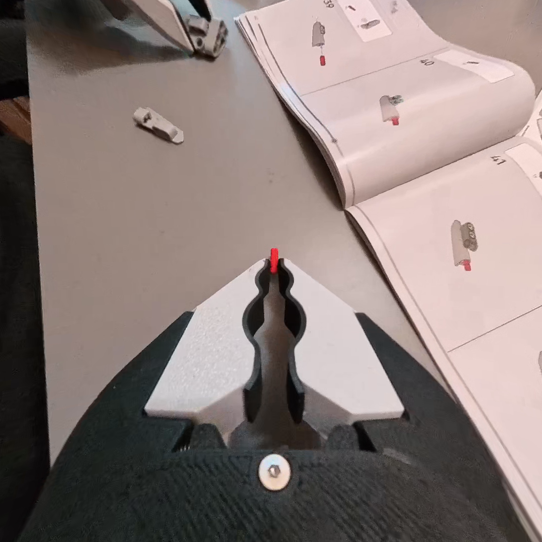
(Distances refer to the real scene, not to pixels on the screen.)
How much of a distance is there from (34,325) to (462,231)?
0.874 ft

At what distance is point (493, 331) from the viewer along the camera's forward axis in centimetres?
14.0

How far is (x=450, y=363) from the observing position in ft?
0.446

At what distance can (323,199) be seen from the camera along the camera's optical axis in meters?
0.172

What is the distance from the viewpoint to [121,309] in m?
0.155

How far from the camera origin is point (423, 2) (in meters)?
0.224

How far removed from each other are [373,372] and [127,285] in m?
0.144

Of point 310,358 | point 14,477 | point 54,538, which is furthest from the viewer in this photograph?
point 14,477

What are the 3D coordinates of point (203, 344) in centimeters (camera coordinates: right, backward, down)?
(-2.1, -8.1, 2.2)

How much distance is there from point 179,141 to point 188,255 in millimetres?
84

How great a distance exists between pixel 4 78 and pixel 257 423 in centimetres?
39.4

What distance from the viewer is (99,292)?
0.521 ft

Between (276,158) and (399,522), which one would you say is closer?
(399,522)

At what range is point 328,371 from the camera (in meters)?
0.072

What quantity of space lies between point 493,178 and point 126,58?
27.5 centimetres

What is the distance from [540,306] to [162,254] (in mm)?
216

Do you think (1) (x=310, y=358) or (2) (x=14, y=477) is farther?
(2) (x=14, y=477)

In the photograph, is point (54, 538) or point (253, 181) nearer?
point (54, 538)

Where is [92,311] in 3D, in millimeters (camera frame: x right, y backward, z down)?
(-103, -155, 24)

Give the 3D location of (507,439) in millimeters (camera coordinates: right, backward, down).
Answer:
(114, -123, 82)

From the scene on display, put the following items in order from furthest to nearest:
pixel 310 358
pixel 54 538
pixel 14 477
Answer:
pixel 14 477
pixel 310 358
pixel 54 538

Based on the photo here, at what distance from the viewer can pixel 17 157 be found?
0.210m

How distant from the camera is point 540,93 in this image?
189mm
